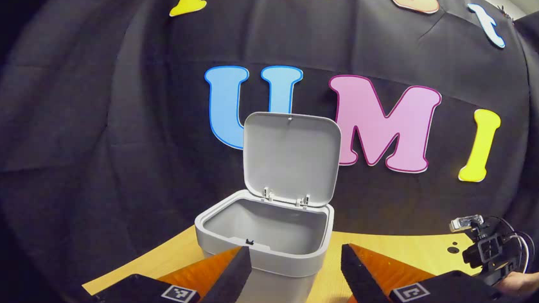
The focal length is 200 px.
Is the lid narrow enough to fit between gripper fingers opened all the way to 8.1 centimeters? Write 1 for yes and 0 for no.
0
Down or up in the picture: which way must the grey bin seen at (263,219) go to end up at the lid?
up
